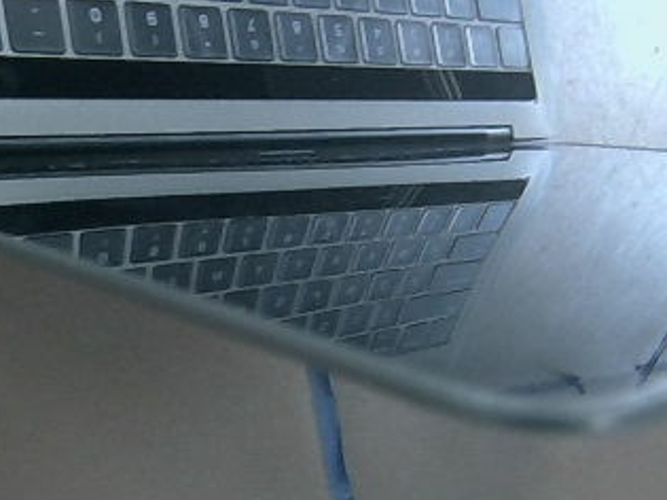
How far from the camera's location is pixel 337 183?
1.099 ft

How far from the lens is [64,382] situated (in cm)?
26.6

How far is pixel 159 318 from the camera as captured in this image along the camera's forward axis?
0.29 m

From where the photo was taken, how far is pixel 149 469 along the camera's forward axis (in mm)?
279

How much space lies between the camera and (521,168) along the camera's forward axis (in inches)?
16.06

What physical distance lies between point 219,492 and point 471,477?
0.12 meters

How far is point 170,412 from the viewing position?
28.8 cm

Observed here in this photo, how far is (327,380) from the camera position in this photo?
0.33 m

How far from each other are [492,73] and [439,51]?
30mm

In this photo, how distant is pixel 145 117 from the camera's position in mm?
290

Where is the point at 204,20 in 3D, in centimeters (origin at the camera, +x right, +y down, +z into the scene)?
(-4.0, -7.1, 31.0)

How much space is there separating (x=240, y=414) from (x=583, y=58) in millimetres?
250

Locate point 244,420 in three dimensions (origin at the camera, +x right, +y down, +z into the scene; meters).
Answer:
(-0.028, 0.053, 0.305)

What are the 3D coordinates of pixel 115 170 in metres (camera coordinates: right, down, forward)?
(-0.062, -0.023, 0.280)

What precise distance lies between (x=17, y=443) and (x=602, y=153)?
0.30 metres

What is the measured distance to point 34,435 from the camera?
10.12 inches

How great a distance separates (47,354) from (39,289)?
0.060 feet
